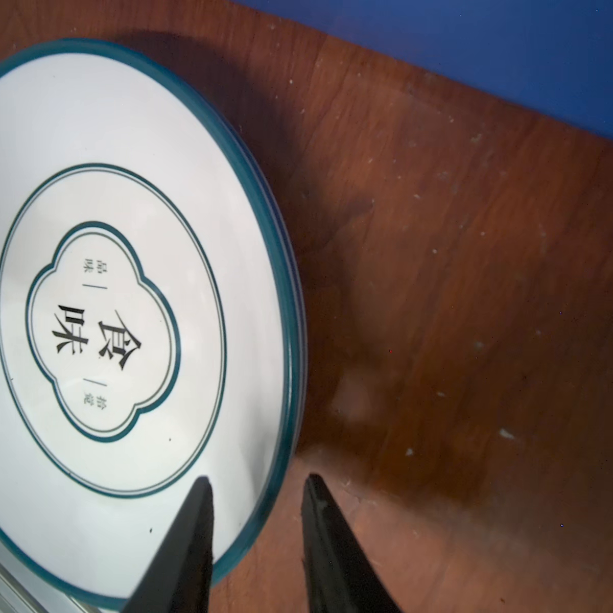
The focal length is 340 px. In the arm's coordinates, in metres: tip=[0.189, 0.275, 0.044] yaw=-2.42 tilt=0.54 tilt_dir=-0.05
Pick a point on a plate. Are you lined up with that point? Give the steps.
Plate: at (106, 319)
Where the gripper would land: (264, 479)
Error right in the image: about -0.079 m
Error up in the image: about 0.037 m
Image right, in the arm's axes = (cos(yaw), sin(yaw)) = (cos(-2.42), sin(-2.42)) = (-0.751, -0.661)
Image up, in the arm's axes = (-sin(yaw), cos(yaw)) = (0.661, -0.751)
Move = error right * image right + error up * image up = -0.079 * (-0.751, -0.661) + 0.037 * (0.661, -0.751) = (0.084, 0.024) m
Goal = tip + move = (0.189, 0.275) + (0.084, 0.024) = (0.273, 0.299) m
Distance to move = sqrt(0.084^2 + 0.024^2) = 0.087 m
Lined up (within 0.02 m)? 0.087 >= 0.02, so no
